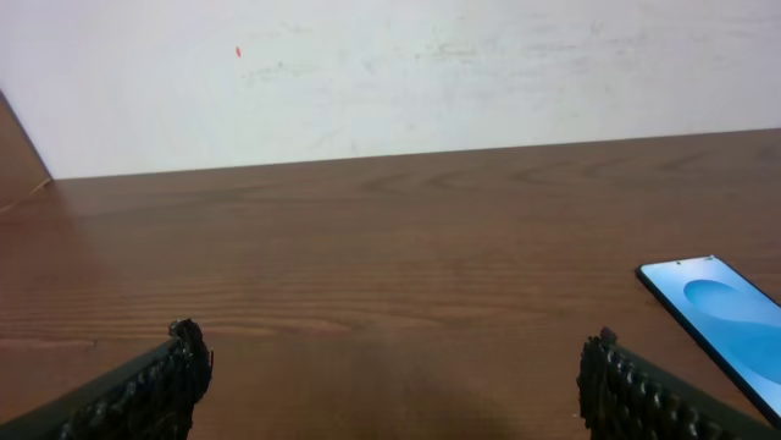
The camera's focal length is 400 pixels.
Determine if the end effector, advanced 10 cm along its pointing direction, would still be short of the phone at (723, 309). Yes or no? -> yes
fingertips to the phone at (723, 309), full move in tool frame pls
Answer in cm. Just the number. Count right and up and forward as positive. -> 25.5, -12.3, 17.2
